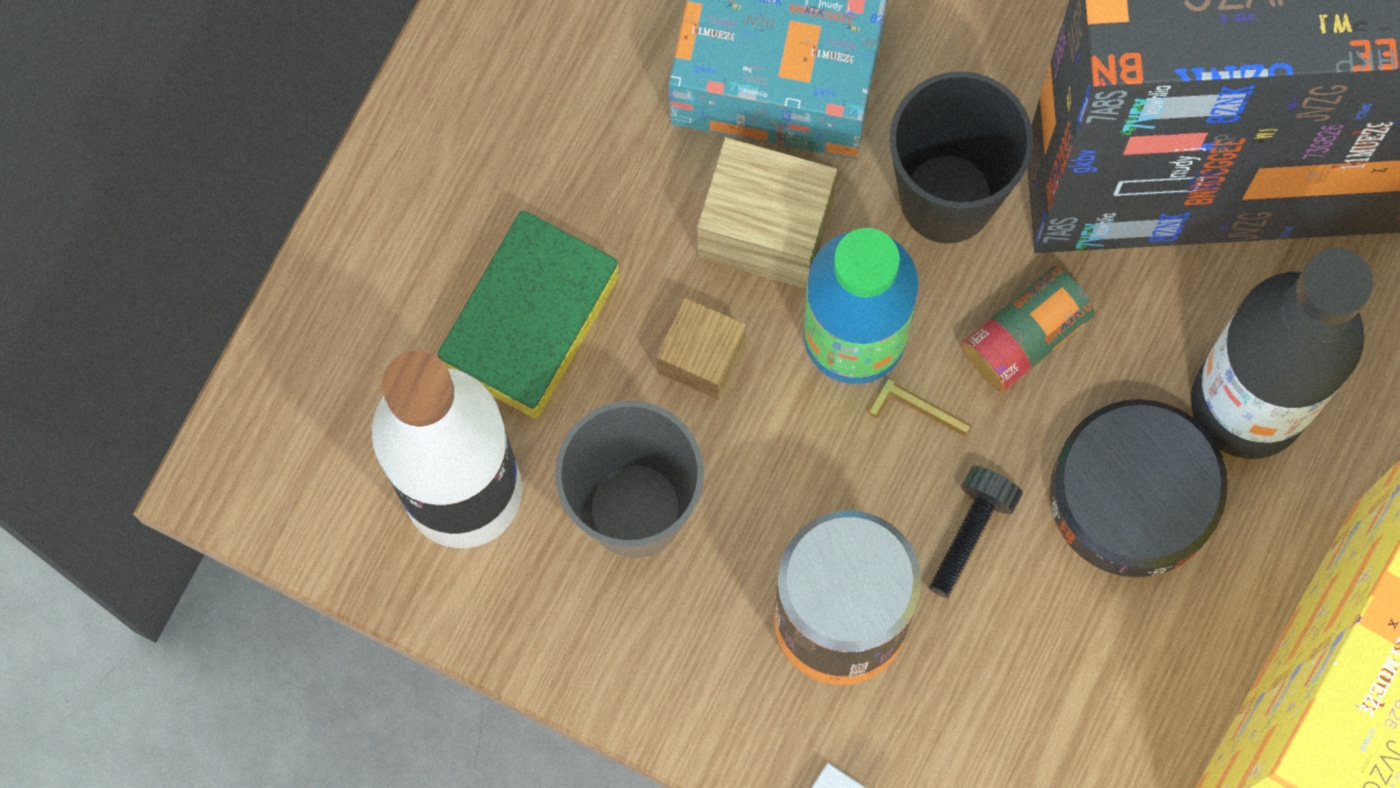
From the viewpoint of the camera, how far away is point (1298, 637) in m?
1.419

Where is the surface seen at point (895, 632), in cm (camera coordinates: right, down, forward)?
(9.0, 10.9, 139.9)

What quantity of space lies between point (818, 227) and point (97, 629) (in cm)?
111.6

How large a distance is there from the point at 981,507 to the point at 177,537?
405 millimetres

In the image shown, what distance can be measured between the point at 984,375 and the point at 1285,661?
224 mm

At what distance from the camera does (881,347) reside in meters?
1.480

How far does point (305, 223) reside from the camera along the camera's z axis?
1.570m

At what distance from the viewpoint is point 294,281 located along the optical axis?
1.563 metres

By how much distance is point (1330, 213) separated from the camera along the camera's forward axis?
1.520 meters

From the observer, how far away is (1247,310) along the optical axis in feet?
4.601

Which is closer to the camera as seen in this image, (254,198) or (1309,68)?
(1309,68)

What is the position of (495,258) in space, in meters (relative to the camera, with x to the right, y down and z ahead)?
(-0.103, -0.068, 1.536)

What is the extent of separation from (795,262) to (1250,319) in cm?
23.9

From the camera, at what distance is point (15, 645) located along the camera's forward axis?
2.442m

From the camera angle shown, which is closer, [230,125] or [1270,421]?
[1270,421]

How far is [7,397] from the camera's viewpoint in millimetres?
1829

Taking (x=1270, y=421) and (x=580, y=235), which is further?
(x=580, y=235)
